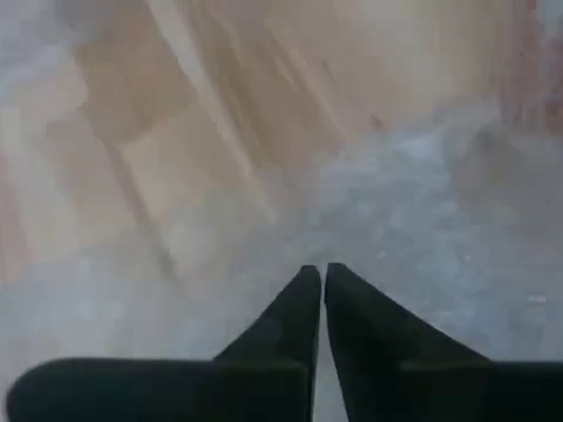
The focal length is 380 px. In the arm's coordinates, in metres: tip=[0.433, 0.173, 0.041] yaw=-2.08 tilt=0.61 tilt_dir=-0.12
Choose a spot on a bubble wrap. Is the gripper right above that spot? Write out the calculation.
Bubble wrap: pixel (400, 223)
Spot straight below the gripper: (339, 280)
Gap right in the image ≈ 0.025 m
Gap up in the image ≈ 0.022 m
Image right, in the arm's axes = (cos(yaw), sin(yaw)) = (cos(-2.08), sin(-2.08)) = (-0.487, -0.873)
Image up, in the arm's axes = (-sin(yaw), cos(yaw)) = (0.873, -0.487)
Move = gap right × image right + gap up × image up = 0.025 × (-0.487, -0.873) + 0.022 × (0.873, -0.487) = (0.007, -0.033) m
New position = tip + move = (0.433, 0.173) + (0.007, -0.033) = (0.440, 0.140) m
Length of the move = √(0.007² + (-0.033)²) = 0.034 m
Lined up (within 0.02 m)? 0.034 ≥ 0.02, so no
